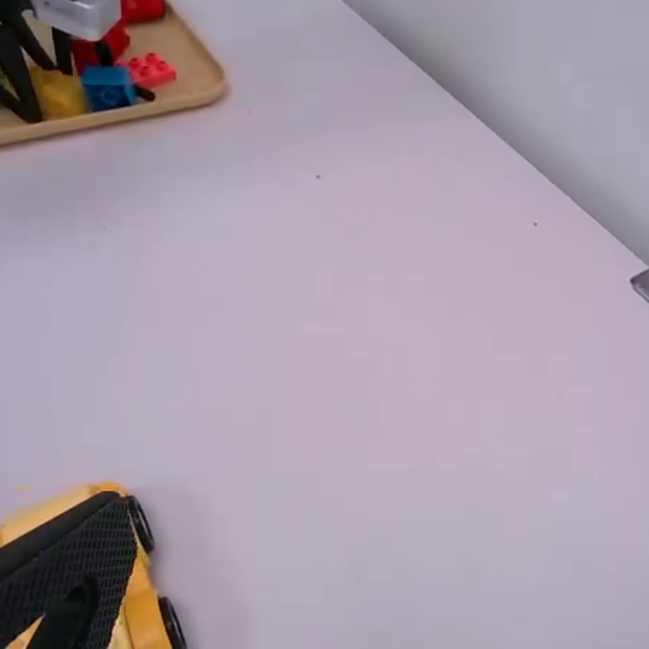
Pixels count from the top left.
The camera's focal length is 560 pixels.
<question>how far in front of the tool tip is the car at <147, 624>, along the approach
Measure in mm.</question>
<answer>65 millimeters</answer>
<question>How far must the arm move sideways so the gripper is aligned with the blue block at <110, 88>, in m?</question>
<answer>0.218 meters to the left</answer>
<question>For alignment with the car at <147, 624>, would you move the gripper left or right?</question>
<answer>left</answer>
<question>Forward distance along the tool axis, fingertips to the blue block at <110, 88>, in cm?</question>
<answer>38.3 centimeters</answer>
